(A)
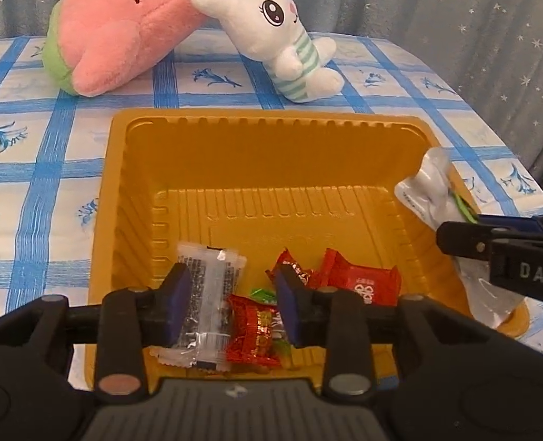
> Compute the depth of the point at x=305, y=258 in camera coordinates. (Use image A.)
30.1 centimetres
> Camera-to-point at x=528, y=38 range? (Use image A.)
80.3 centimetres
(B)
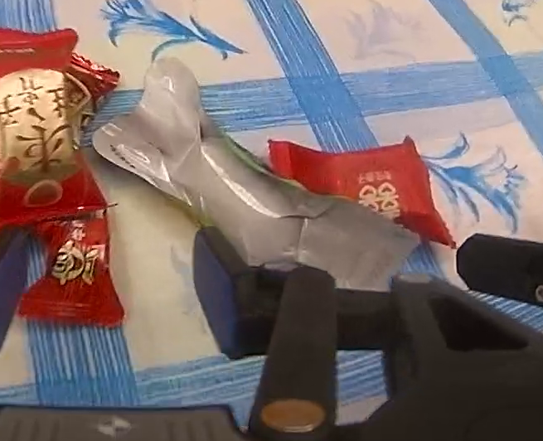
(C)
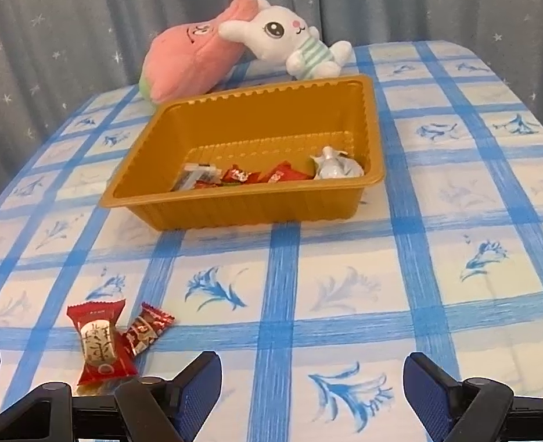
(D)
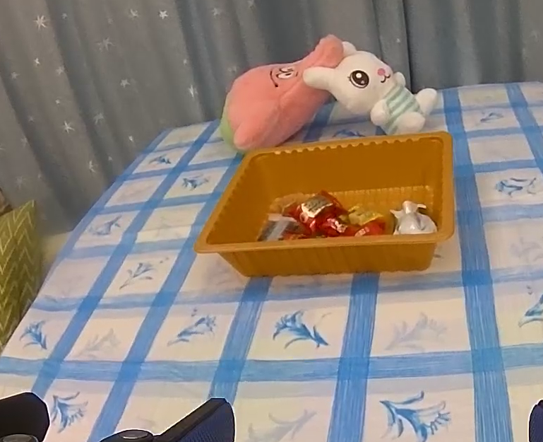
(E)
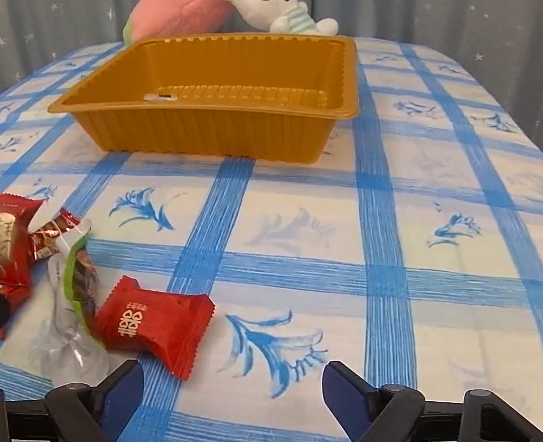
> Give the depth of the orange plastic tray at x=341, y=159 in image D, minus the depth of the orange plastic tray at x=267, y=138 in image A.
36.2 centimetres
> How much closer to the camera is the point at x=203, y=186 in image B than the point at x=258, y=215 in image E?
8.2 centimetres
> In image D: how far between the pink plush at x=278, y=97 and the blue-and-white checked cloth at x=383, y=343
46.6 centimetres
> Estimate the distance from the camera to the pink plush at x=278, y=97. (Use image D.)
80.3 centimetres
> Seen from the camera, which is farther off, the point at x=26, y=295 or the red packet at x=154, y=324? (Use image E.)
The point at x=26, y=295
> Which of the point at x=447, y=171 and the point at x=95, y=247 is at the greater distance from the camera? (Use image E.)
The point at x=447, y=171
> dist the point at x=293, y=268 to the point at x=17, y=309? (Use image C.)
30.1 centimetres
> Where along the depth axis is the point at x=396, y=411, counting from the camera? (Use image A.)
5.7 centimetres
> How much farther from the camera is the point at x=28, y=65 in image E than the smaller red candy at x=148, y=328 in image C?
52.7 centimetres
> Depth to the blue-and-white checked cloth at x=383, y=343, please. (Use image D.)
45.7 centimetres
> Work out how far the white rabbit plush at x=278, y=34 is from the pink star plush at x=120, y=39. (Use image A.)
15.6 centimetres
